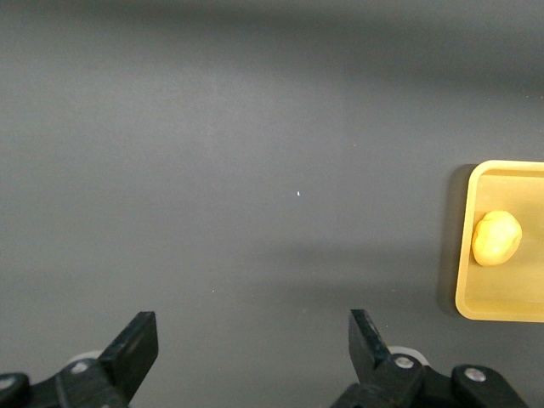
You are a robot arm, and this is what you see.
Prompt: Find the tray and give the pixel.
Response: (476, 301)

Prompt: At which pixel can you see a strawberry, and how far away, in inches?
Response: Not in this picture

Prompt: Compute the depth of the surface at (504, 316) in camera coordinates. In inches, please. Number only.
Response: 21.5

